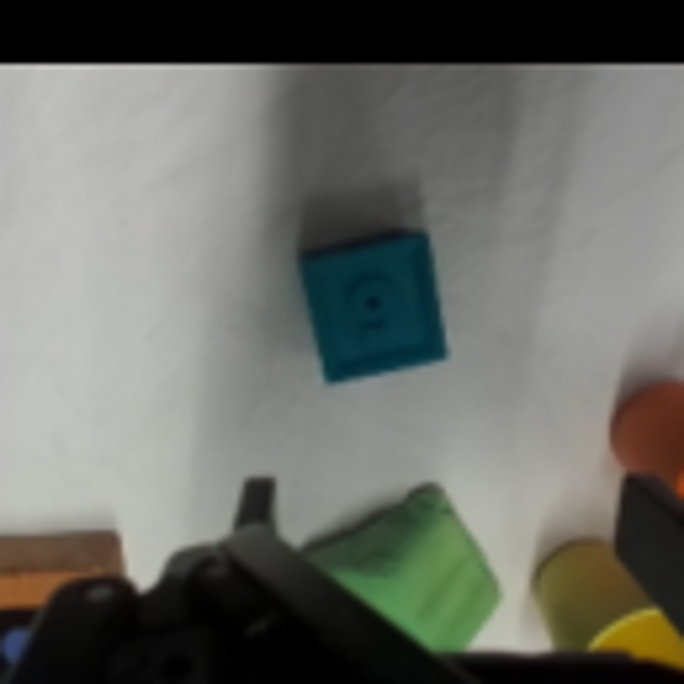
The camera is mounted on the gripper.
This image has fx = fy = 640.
Depth estimate for pixel (66, 352), please. Approximately 0.326m
Depth estimate for pixel (623, 214), please. Approximately 0.337m
Depth estimate for pixel (76, 304), please. Approximately 0.323m
Depth estimate for pixel (39, 453), please. Approximately 0.334m
